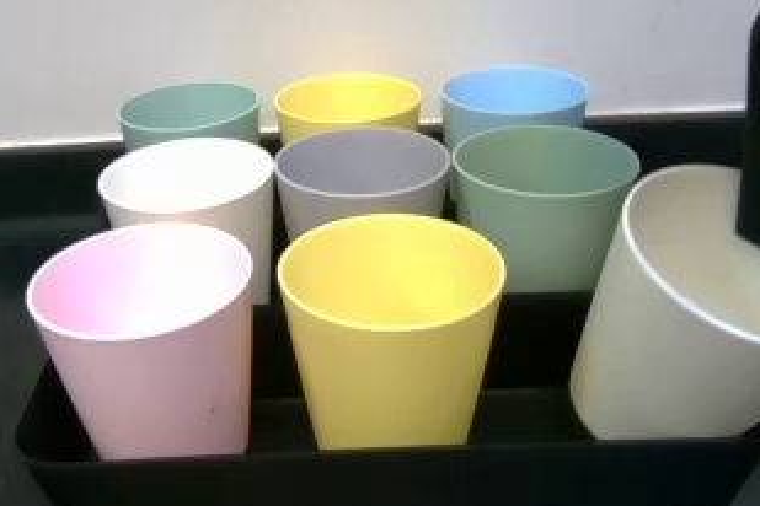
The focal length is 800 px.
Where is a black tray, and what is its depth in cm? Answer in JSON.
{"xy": [532, 475], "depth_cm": 26.3}
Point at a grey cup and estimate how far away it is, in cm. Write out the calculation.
Location: (367, 170)
Edge pixels: (278, 189), (448, 163)
Apparent size = sqrt((448 - 278)**2 + (189 - 163)**2) = 172 px
Actual size ~ 7.6 cm
Distance from the camera = focal length * actual size / apparent size = 800 * 7.6 / 172 = 35.3 cm
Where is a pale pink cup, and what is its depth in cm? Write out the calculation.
Location: (138, 295)
Edge pixels: (140, 227), (140, 458)
Apparent size = 458 - 227 = 231 px
Actual size ~ 8.6 cm
Distance from the camera = focal length * actual size / apparent size = 800 * 8.6 / 231 = 29.8 cm
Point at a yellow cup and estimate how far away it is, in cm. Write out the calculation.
Location: (389, 278)
Edge pixels: (390, 214), (398, 445)
Apparent size = sqrt((398 - 390)**2 + (445 - 214)**2) = 231 px
Actual size ~ 8.6 cm
Distance from the camera = focal length * actual size / apparent size = 800 * 8.6 / 231 = 29.8 cm
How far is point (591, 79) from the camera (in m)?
0.461
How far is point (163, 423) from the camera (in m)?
0.267
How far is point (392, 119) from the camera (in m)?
0.384
